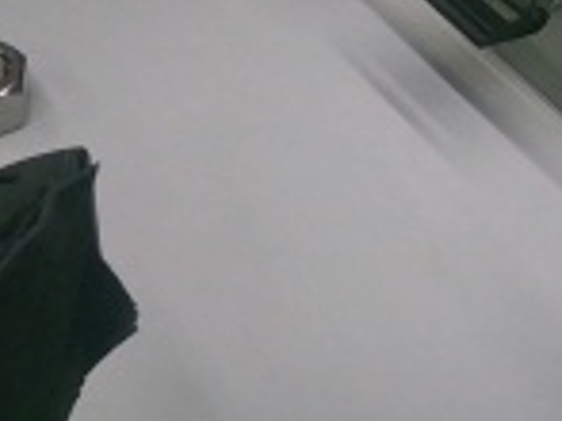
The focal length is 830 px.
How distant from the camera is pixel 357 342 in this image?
168 millimetres

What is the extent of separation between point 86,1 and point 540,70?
123mm

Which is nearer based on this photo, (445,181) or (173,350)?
(173,350)

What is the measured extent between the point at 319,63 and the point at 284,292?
0.07 m

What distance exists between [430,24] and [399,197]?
70 millimetres

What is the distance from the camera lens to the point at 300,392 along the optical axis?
16.0 centimetres

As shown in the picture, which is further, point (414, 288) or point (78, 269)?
point (414, 288)

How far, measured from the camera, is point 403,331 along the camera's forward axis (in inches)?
6.75

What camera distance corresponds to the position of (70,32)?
0.697 ft

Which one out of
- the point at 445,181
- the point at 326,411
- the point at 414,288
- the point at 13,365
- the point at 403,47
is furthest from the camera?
the point at 403,47

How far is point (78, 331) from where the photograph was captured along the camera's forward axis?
9.1 cm

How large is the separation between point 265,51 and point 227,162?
1.63 inches

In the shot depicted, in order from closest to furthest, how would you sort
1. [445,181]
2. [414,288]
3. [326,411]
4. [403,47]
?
[326,411] → [414,288] → [445,181] → [403,47]

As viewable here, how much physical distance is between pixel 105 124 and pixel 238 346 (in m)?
0.06

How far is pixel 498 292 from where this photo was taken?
0.593ft

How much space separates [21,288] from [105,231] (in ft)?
0.33

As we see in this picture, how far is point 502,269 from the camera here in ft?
0.61

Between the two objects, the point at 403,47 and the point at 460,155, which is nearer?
the point at 460,155

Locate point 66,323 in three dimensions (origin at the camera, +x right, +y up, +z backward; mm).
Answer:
(-21, -11, -87)

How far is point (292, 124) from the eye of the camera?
0.20 metres

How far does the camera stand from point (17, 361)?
76mm

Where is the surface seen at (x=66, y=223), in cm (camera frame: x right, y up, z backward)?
(-2.1, -0.1, -8.5)

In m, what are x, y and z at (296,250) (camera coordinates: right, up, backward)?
(0.004, -0.008, -0.180)
